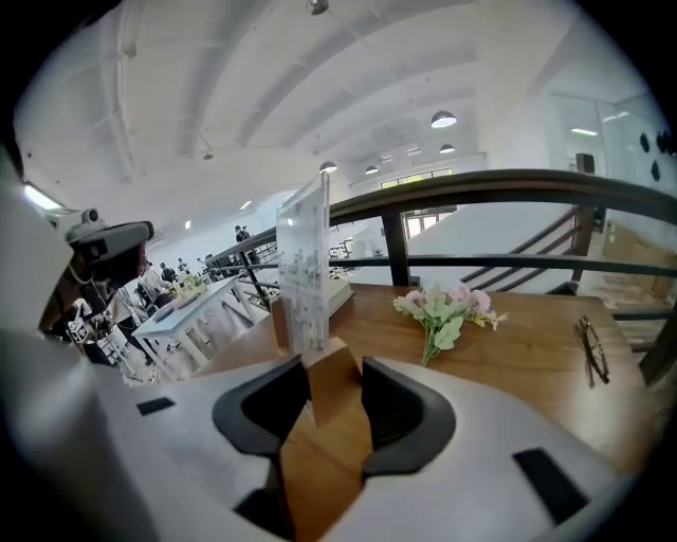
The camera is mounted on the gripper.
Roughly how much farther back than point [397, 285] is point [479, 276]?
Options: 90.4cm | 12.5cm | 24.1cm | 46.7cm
90.4cm
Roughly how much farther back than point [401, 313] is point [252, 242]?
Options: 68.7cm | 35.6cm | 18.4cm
68.7cm
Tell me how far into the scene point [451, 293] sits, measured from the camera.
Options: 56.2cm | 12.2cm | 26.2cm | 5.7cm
26.2cm
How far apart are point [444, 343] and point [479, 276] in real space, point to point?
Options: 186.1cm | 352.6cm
186.1cm
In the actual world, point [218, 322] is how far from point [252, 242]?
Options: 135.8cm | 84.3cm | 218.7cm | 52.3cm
218.7cm
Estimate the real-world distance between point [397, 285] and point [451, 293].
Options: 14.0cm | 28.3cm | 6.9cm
28.3cm
